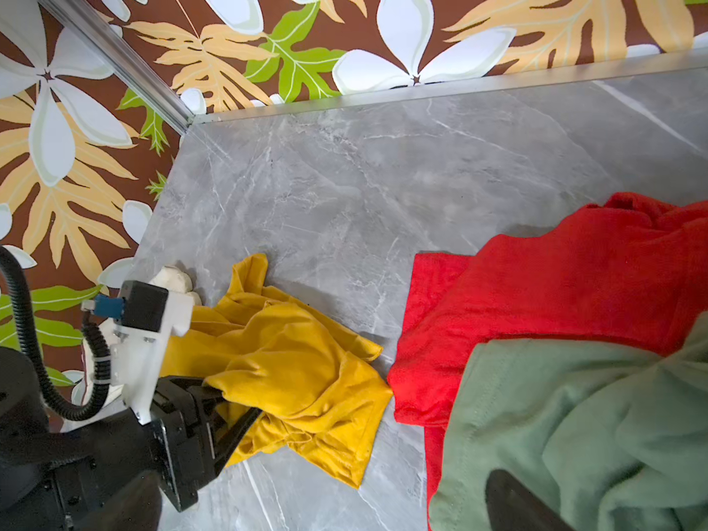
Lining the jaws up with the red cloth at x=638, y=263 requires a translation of twenty-one centimetres right and one centimetre up.
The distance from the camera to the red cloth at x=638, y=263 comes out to twenty-two centimetres.
